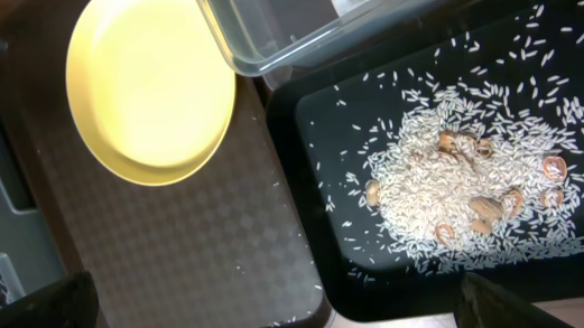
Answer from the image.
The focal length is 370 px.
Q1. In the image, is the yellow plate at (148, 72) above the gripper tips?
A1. yes

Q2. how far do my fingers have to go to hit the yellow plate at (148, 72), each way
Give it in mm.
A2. left by 117 mm / up by 14 mm / forward by 275 mm

